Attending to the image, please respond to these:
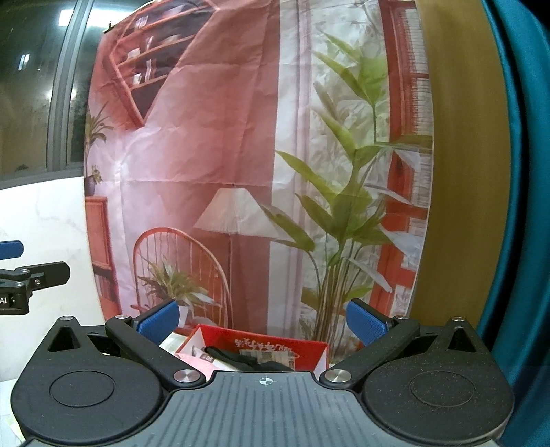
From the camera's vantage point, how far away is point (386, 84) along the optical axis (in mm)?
485

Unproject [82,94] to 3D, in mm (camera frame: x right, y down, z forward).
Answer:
(-1004, -810, 989)

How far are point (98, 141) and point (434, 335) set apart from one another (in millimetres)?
1139

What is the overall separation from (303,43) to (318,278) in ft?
2.100

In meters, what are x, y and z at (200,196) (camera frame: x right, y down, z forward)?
(-0.176, -0.124, 0.707)

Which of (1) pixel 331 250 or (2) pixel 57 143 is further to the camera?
(2) pixel 57 143

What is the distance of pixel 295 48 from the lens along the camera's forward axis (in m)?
0.528

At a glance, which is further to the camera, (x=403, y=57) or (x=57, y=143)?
(x=57, y=143)

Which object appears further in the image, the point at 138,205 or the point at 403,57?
the point at 138,205

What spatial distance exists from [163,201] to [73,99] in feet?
3.278

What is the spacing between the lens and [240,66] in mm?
587

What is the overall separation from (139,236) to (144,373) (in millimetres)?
875

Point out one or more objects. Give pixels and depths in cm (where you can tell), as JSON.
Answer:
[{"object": "teal curtain", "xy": [522, 206]}, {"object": "red box", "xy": [275, 344], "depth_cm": 55.5}]

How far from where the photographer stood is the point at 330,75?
52.6 cm

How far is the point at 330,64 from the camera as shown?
516 mm

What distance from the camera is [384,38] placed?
0.445 meters

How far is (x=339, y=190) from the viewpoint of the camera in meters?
0.595

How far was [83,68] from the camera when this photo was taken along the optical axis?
0.928m
